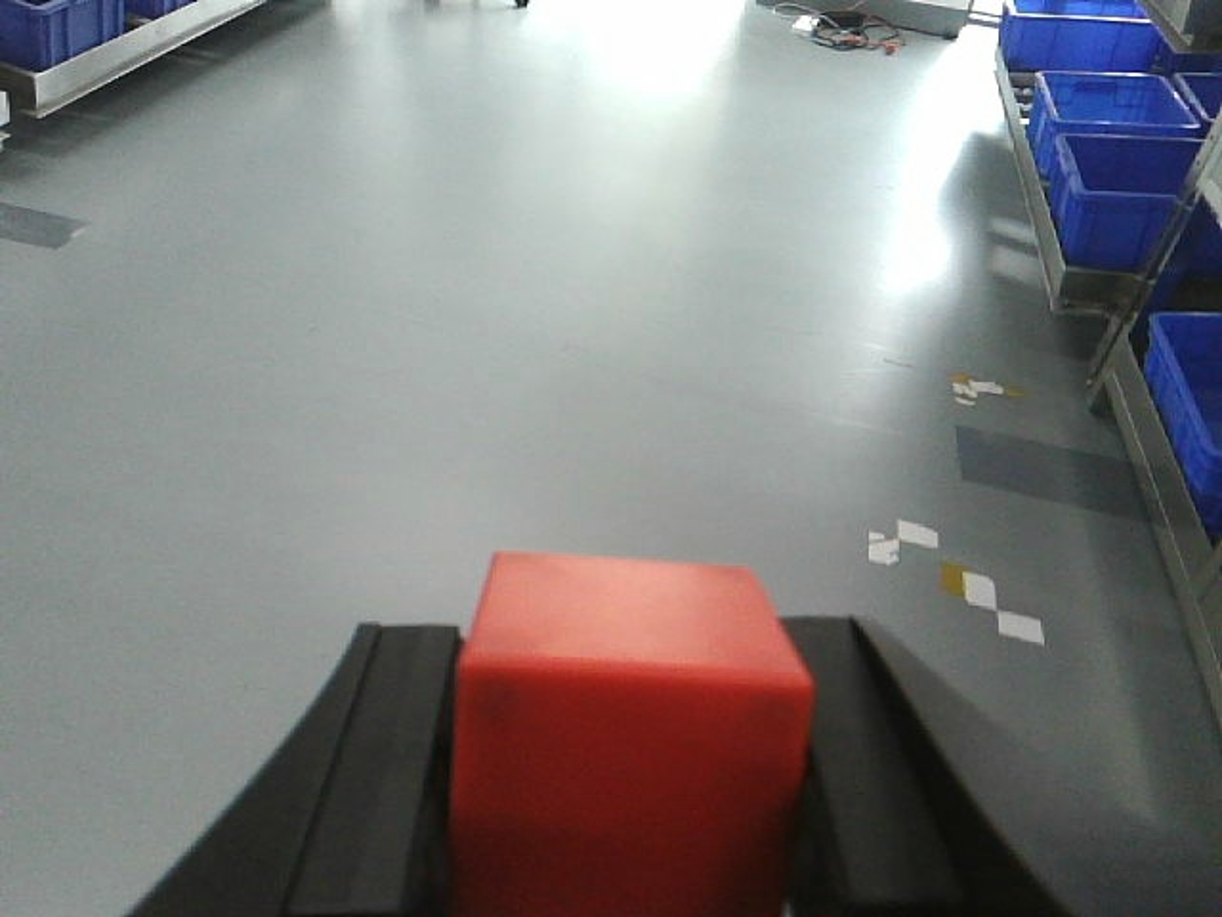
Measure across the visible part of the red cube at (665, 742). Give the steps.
True span ≈ 3.6 cm
Opposite edges: (456, 732), (805, 750)
Span in the image = sqrt((805 - 456)^2 + (750 - 732)^2) = 349 px
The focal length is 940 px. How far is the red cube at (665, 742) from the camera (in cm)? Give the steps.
Depth = focal length * true span / span in the image = 940 * 3.6 / 349 = 9.7 cm
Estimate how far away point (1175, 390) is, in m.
1.621
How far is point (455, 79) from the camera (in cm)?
318.2
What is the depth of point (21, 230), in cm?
214.8
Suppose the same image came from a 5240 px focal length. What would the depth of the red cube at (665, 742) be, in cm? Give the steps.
Depth = focal length * true span / span in the image = 5240 * 3.6 / 349 = 54.1 cm
